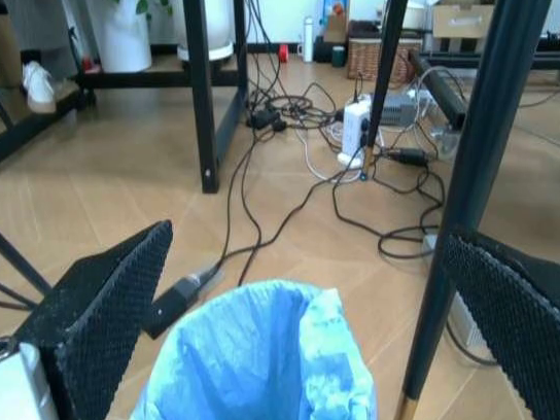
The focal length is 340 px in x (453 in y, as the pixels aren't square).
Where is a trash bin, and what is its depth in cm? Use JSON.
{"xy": [263, 375], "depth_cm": 42.9}
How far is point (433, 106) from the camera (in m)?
1.679
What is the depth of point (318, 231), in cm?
97.8
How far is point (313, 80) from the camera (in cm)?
206.6
